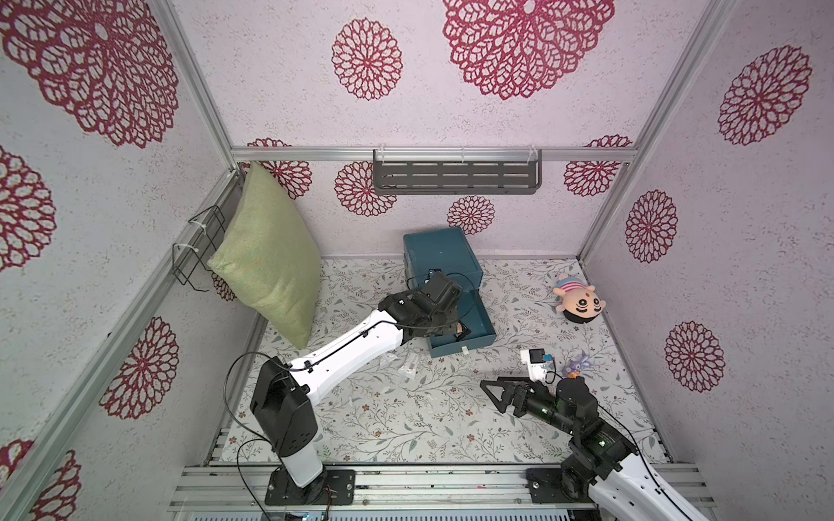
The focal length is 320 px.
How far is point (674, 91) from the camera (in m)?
0.81
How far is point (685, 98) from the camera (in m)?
0.81
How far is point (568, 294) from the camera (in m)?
1.06
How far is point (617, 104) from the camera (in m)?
0.87
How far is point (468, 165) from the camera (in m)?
0.96
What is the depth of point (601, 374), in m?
0.94
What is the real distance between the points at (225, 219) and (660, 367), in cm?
127.1
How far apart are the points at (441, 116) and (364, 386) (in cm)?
78.4
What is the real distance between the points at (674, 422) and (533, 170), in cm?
78.2
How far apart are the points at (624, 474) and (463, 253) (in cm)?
61.6
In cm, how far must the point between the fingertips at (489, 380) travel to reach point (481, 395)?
15.5
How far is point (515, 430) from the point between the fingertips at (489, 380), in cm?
18.5
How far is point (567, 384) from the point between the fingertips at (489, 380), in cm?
19.6
